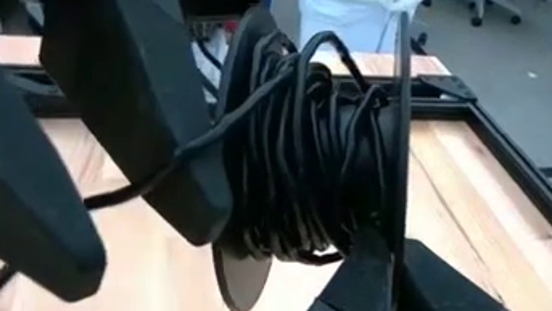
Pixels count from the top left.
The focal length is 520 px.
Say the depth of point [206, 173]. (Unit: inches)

About 4.1 in.

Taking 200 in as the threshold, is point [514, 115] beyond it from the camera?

No.

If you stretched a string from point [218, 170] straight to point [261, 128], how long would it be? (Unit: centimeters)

About 2.6 cm.

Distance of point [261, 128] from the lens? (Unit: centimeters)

About 12.8 cm.

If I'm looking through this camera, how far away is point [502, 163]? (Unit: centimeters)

About 54.3 cm.

